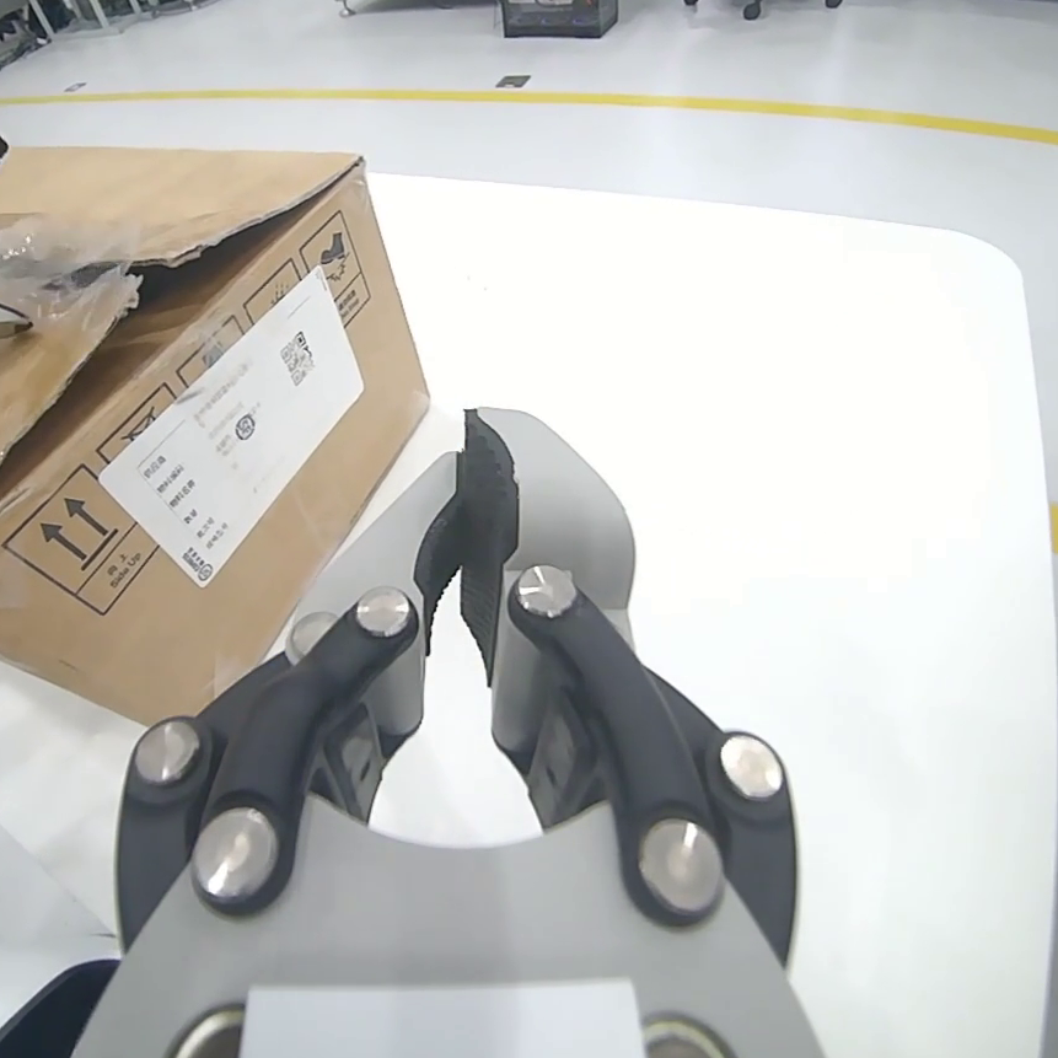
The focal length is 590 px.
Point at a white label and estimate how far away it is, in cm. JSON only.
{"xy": [239, 409], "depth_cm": 24.4}
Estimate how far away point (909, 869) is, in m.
0.206
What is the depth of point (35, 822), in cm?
26.9
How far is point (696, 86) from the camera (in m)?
2.018
